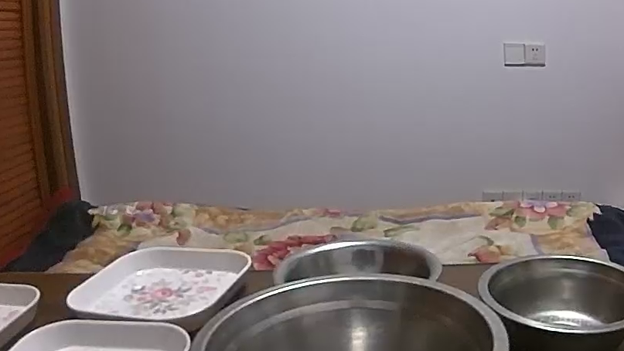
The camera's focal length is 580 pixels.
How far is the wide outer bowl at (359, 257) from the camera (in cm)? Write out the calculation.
Actual span ≈ 12.7 cm
Opposite edges: (281, 263), (437, 258)
Span in the image = √((437 − 281)² + (263 − 258)²) = 156 px
Depth = focal length × actual span ÷ span in the image = 580 × 12.7 ÷ 156 = 47.2 cm
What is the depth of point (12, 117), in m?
1.23
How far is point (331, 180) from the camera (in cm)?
227.9
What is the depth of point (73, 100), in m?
2.28
